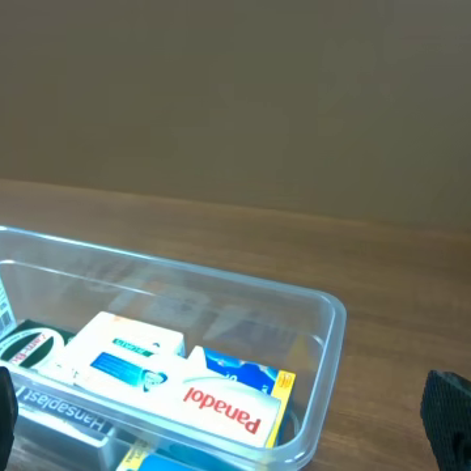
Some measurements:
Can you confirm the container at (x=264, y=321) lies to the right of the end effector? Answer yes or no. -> Yes
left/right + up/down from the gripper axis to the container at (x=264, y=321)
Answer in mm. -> Move the gripper 24 millimetres right and 115 millimetres down.
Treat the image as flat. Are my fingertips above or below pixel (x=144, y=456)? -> The fingertips appear above pixel (x=144, y=456) in the image.
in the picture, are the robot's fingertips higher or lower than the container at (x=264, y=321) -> In the picture, the robot's fingertips appear lower than the container at (x=264, y=321).
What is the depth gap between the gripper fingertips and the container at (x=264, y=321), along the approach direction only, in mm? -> 183 millimetres more.
